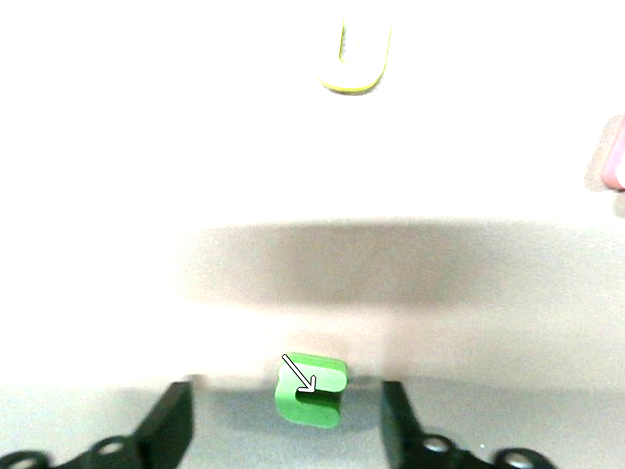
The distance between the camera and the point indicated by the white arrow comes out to 0.156 m.
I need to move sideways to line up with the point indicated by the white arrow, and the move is 0.010 m right.
